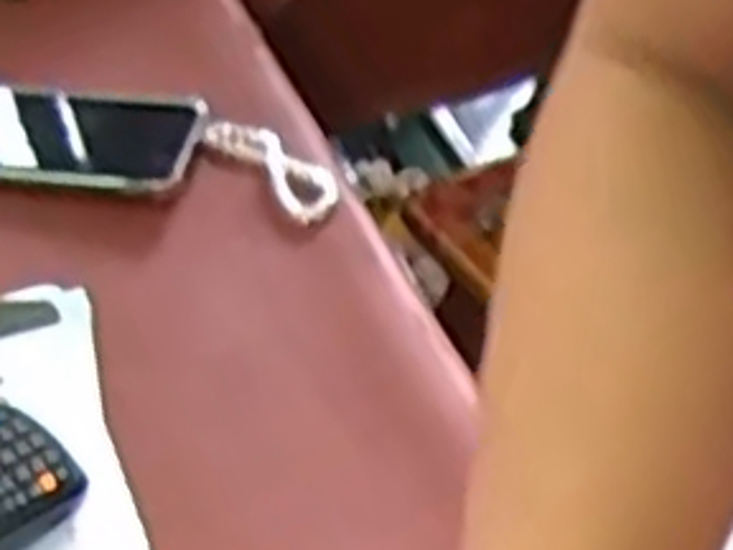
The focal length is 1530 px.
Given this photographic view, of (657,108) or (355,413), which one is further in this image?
(355,413)

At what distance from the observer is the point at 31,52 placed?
1.058 metres

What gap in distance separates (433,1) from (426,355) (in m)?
0.527

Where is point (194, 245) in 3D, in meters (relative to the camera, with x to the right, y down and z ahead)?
(-0.089, -0.015, 0.791)

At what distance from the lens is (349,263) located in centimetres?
79.7

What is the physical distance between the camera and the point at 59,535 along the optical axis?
644mm

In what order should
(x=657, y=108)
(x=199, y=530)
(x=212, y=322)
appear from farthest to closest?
(x=212, y=322)
(x=199, y=530)
(x=657, y=108)

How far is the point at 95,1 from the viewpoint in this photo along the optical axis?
107.0 centimetres

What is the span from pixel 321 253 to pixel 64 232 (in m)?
0.135

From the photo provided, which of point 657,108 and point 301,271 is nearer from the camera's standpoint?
point 657,108

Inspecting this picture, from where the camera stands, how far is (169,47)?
109.8cm

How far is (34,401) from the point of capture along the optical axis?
719 millimetres

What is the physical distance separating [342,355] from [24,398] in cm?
15.4

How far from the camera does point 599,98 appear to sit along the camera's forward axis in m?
0.396

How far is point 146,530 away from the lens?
648 mm

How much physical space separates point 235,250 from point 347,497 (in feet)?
0.567

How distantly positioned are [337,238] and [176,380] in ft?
0.464

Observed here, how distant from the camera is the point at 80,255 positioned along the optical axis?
774mm

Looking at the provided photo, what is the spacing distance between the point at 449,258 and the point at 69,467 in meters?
0.543

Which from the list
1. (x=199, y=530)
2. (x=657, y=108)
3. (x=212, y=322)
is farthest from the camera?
(x=212, y=322)

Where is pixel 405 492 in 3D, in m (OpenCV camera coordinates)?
(0.017, 0.096, 0.676)

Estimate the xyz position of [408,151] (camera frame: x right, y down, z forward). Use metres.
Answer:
(0.053, -0.157, 1.955)
